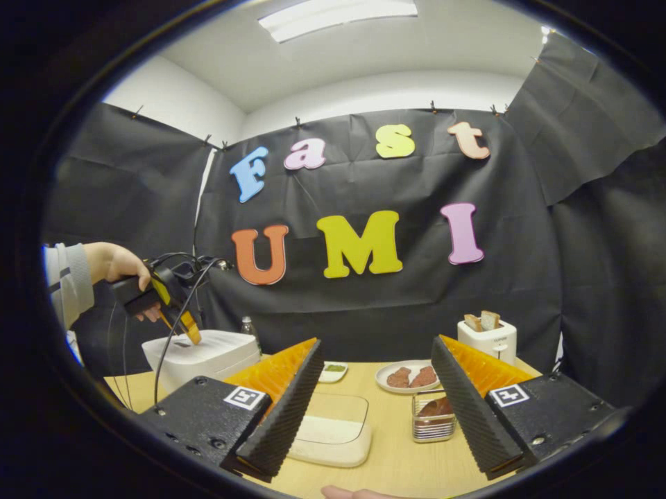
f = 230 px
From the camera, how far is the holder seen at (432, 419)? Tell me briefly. The estimated depth of the holder seen at (432, 419) from the camera is 231 mm.
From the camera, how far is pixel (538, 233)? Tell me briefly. The estimated depth of pixel (538, 233) from the camera is 681 mm.
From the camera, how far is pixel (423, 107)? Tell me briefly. The estimated depth of pixel (423, 107) from the camera is 1076 mm.
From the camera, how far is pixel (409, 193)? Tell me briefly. The estimated depth of pixel (409, 193) from the camera is 927 mm.
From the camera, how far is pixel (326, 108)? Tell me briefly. The estimated depth of pixel (326, 108) from the camera is 1402 mm.
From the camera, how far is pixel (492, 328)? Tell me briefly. The estimated depth of pixel (492, 328) from the camera is 445 mm.
